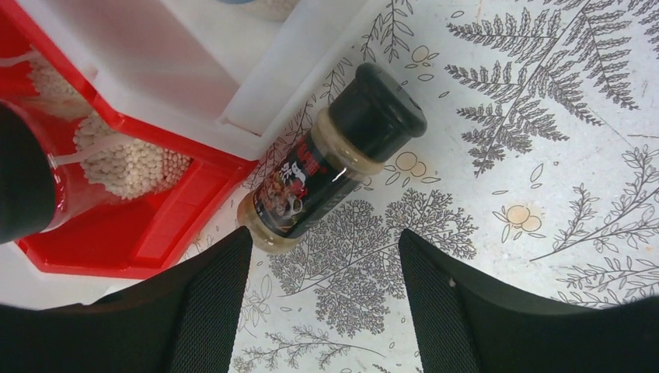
The black-capped bottle @ x=371, y=120 is positioned to the gripper's right.
Projected onto the approach axis, the distance from the fingertips to the black-capped bottle @ x=371, y=120 comes to 1.1 inches.
